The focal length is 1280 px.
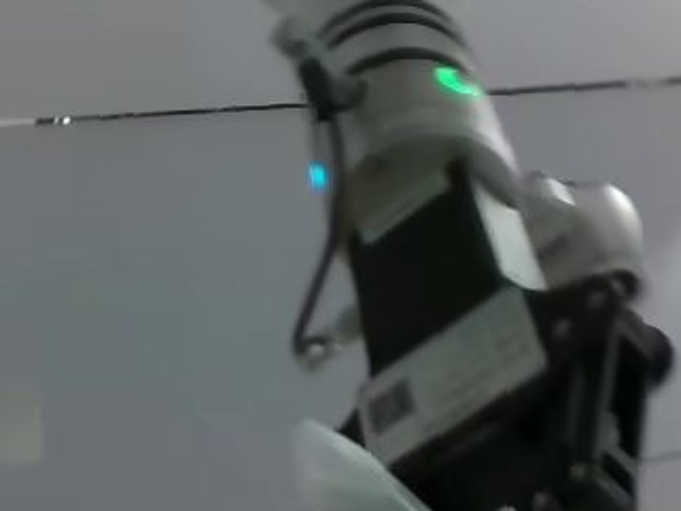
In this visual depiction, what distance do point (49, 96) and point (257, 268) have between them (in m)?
0.220

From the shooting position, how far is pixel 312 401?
0.862 metres

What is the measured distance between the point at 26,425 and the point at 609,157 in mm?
818

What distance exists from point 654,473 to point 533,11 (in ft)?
1.426

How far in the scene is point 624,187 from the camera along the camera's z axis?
111.5 centimetres

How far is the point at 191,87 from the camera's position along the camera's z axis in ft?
3.425

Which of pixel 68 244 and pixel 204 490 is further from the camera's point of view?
pixel 68 244

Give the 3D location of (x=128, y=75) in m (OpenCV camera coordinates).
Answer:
(-0.168, -0.143, 1.013)

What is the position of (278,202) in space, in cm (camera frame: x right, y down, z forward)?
(-4.8, -4.2, 100.6)

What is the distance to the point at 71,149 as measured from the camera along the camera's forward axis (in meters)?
0.997

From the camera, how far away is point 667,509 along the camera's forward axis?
862 mm

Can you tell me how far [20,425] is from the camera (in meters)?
0.407

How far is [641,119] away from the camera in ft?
3.929

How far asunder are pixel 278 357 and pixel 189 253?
11.5 cm

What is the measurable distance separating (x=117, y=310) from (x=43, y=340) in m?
0.059

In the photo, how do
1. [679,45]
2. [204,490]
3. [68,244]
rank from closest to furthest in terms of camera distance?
[204,490]
[68,244]
[679,45]

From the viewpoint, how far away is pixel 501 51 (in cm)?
114.3

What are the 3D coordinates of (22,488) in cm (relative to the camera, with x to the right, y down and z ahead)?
(-19.1, 14.0, 75.9)

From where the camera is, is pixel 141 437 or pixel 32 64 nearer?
pixel 141 437

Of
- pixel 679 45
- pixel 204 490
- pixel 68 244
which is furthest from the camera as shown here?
pixel 679 45

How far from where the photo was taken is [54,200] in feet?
3.119

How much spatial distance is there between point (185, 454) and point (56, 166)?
288 millimetres
